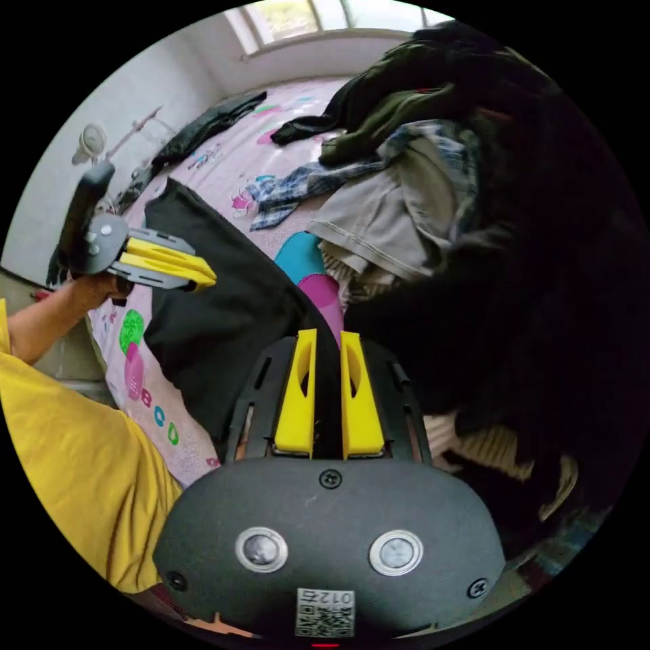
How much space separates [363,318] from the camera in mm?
208

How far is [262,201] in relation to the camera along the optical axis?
11.53 inches

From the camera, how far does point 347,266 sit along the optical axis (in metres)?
0.25

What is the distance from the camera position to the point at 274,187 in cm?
29.5

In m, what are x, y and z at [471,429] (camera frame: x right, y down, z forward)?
(0.121, 0.082, 0.118)

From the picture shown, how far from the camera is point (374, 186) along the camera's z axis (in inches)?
8.16

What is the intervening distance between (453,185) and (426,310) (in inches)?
5.95

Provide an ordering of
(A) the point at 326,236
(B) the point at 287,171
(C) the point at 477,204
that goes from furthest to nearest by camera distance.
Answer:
1. (B) the point at 287,171
2. (A) the point at 326,236
3. (C) the point at 477,204

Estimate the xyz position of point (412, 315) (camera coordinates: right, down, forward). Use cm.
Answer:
(8.4, -1.6, 17.6)

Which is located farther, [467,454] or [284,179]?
[284,179]

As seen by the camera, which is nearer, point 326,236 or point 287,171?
point 326,236

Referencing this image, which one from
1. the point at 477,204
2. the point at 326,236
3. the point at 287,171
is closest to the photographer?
the point at 477,204

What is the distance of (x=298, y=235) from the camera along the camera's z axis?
29.2cm

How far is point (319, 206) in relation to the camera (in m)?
0.29

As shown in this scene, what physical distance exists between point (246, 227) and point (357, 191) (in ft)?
0.71

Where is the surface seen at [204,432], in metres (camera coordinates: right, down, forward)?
(-0.212, 0.174, 0.257)

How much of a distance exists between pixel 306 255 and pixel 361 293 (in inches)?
4.41

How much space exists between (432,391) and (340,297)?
0.522ft

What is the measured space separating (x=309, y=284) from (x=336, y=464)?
0.830ft

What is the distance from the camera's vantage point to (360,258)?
208 mm

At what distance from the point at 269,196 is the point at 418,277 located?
29.6 centimetres

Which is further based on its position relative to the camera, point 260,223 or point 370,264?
point 260,223

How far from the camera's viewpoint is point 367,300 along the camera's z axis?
0.21 metres
